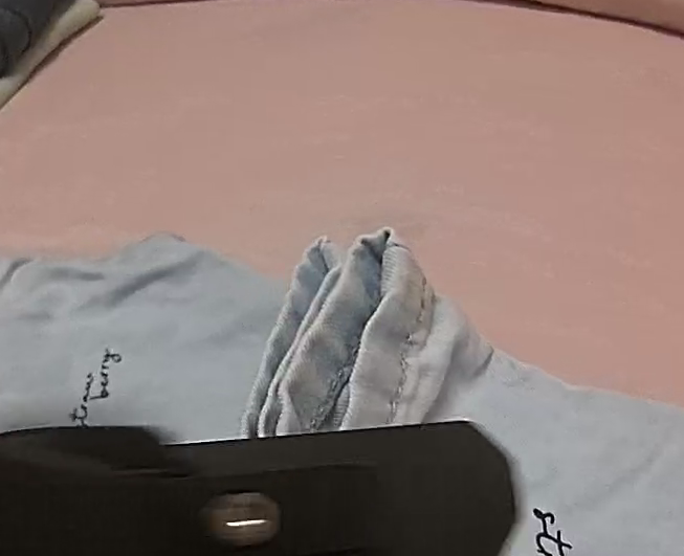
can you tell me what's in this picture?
a dark gripper is in front of a folded bit of pale blue fabric with stitched seams, with more light blue cloth with black handwritten-style lettering spread out on a pink surface.
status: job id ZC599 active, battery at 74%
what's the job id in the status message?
the job id is ZC599.
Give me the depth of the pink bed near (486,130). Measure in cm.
32.9 cm.
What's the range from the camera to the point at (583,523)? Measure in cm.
15.3 cm.
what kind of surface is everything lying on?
it's all lying on a smooth pink surface that looks like a bed or sheet.
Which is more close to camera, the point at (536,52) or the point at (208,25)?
The point at (536,52).
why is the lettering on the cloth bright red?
it isn't red, the lettering on the cloth is black.
